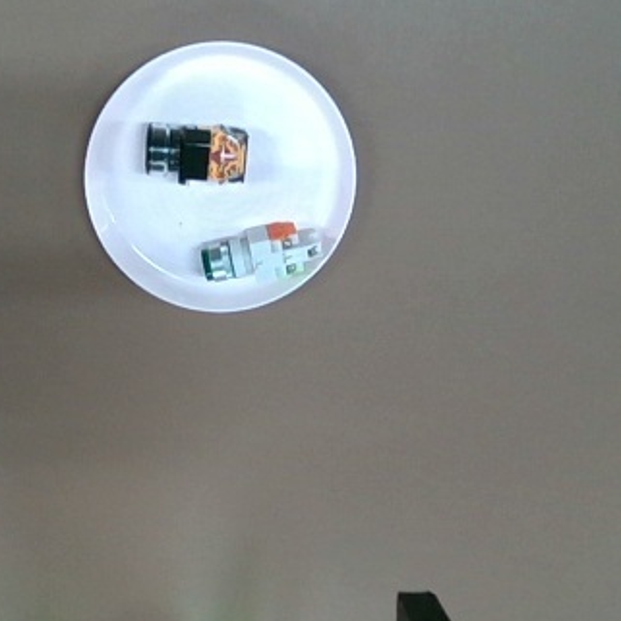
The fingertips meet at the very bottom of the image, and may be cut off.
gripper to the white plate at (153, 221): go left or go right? left
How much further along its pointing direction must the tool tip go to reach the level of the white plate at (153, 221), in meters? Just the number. 0.382
